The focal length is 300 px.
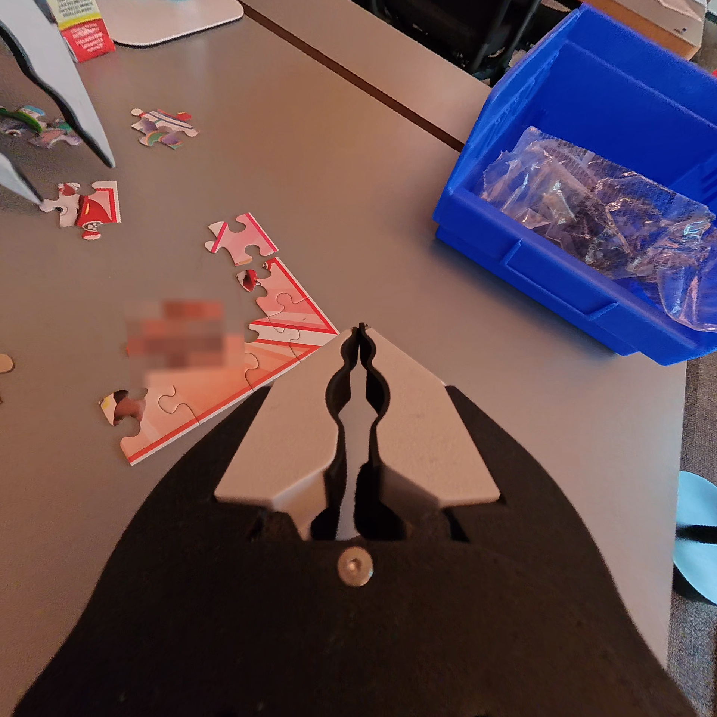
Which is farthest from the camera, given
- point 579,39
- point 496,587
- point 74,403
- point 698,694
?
point 698,694

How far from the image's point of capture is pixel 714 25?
444.6 cm

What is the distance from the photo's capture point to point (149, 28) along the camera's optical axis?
0.289 metres

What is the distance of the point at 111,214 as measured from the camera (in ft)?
0.663

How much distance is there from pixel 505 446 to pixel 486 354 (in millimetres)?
159

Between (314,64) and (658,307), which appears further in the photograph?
(314,64)

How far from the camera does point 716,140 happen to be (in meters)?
0.308

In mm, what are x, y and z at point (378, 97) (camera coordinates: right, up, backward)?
(22, 291, -336)

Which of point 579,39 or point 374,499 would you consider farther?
point 579,39

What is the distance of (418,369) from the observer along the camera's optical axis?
103 mm

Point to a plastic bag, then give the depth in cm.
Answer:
(605,221), 20.6 cm

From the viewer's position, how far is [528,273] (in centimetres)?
22.1

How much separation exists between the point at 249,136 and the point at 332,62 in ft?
0.590

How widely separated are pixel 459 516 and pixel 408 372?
0.161 ft

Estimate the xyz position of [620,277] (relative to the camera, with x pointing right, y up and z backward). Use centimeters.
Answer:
(18.3, 5.6, -21.0)

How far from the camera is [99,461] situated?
0.145m

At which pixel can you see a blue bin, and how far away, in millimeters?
(582, 163), 241 millimeters

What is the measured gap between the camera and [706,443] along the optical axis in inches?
46.07

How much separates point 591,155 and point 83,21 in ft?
1.406
